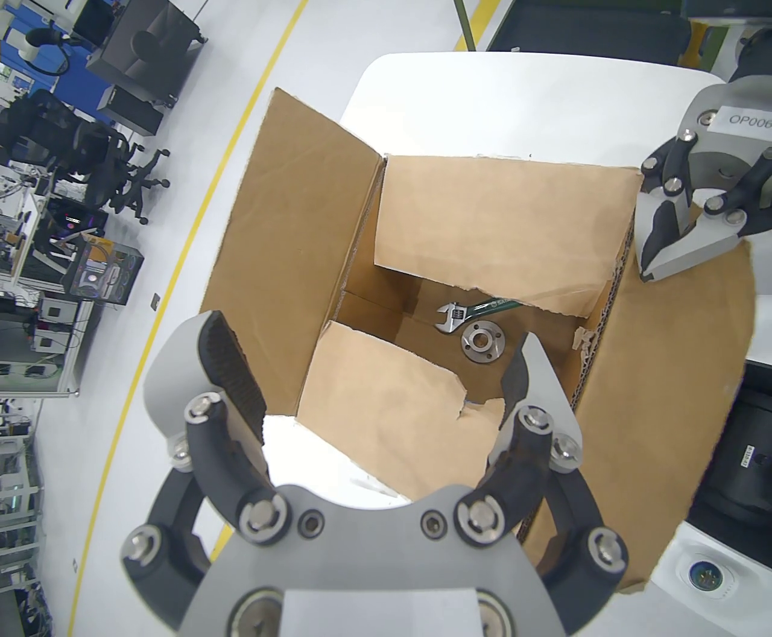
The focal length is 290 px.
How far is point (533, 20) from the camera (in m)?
0.92
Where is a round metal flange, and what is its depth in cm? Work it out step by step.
Pixel: (484, 341)
Endpoints: (461, 342), (505, 342)
Apparent size = 505 - 461 = 44 px
Real size ~ 5.4 cm
Depth = focal length * real size / apparent size = 290 * 5.4 / 44 = 35.6 cm
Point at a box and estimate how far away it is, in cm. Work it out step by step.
Pixel: (389, 390)
Endpoints: (404, 494), (536, 163)
Apparent size = sqrt((536 - 404)**2 + (494 - 163)**2) = 356 px
Real size ~ 30.7 cm
Depth = focal length * real size / apparent size = 290 * 30.7 / 356 = 25.0 cm
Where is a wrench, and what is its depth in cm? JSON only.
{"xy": [459, 315], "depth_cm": 40.0}
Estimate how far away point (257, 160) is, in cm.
25.0
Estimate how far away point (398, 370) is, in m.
0.26
